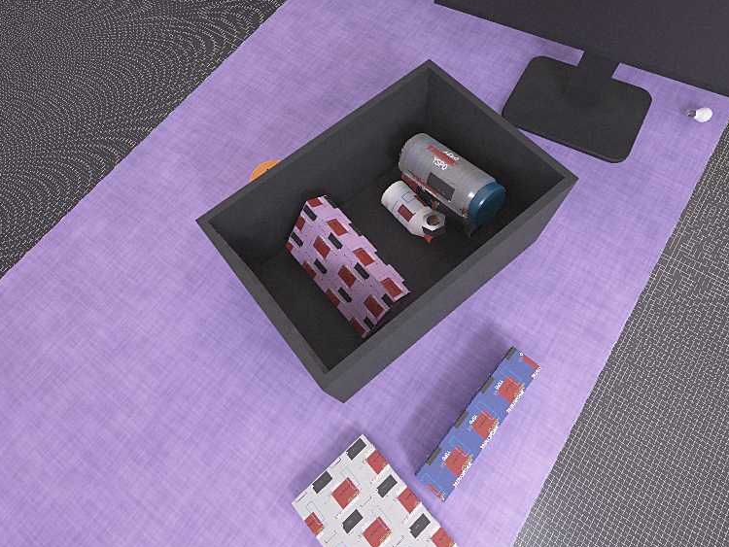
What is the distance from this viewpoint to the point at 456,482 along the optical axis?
495mm

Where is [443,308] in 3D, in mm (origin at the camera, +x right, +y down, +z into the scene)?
(103, 45, 541)

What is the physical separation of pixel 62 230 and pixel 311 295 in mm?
456

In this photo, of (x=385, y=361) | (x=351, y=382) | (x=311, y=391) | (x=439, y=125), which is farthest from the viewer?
(x=439, y=125)

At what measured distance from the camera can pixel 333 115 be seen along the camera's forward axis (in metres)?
0.769

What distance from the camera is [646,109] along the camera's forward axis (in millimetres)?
708

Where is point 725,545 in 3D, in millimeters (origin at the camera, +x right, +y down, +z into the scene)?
(961, 724, 1097)

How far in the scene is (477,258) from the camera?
0.462 m

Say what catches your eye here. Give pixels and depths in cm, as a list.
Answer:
- box (476,423): 51.7 cm
- monitor (610,34): 59.5 cm
- book (372,515): 51.2 cm
- bulb (699,114): 68.7 cm

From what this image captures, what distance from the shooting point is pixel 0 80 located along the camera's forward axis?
196.3 cm

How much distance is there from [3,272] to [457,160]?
5.919 feet

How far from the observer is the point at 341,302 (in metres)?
0.590

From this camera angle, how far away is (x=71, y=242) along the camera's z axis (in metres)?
0.713

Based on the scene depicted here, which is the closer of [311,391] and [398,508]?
[398,508]

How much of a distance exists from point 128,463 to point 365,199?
51.6 cm

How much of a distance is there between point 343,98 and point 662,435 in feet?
4.198

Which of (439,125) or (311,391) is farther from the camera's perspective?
(439,125)

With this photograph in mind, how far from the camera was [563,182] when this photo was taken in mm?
488
